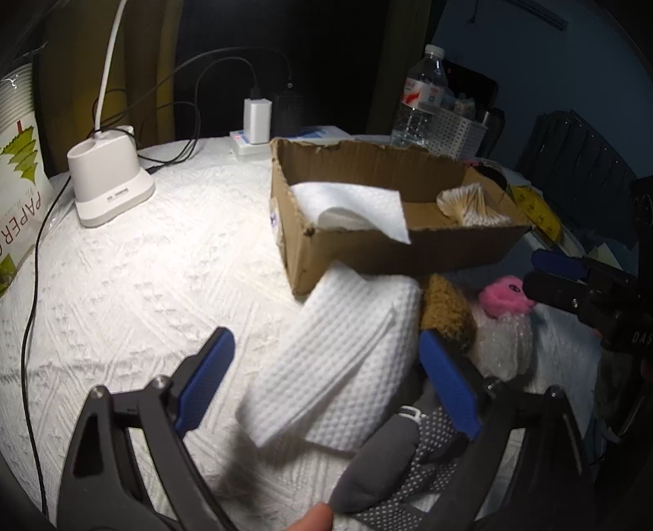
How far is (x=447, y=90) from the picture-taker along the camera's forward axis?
1.242 ft

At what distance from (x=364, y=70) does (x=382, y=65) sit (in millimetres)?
81

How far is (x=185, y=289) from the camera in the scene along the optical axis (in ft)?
0.520

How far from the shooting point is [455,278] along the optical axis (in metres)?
0.218

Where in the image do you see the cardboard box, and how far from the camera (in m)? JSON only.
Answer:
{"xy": [367, 253], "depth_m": 0.149}

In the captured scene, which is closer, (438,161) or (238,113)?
(438,161)

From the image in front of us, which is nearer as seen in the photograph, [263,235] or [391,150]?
[263,235]

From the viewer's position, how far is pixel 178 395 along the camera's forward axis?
0.061m

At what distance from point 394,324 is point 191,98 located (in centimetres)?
61.8

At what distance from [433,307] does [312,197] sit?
0.310ft

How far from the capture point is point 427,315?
5.12 inches

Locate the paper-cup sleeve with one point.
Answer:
[18, 163]

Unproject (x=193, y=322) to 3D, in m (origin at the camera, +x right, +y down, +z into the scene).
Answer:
(-0.085, 0.038, 0.144)

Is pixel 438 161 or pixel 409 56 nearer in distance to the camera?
pixel 438 161

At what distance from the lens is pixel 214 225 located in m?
0.209

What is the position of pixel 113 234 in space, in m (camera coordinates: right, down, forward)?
(-0.203, -0.029, 0.175)

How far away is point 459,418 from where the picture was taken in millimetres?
64

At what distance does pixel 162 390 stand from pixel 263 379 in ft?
0.189

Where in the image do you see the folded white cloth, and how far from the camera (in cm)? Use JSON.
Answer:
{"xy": [339, 364], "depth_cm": 11.4}

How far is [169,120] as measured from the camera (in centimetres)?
37.1
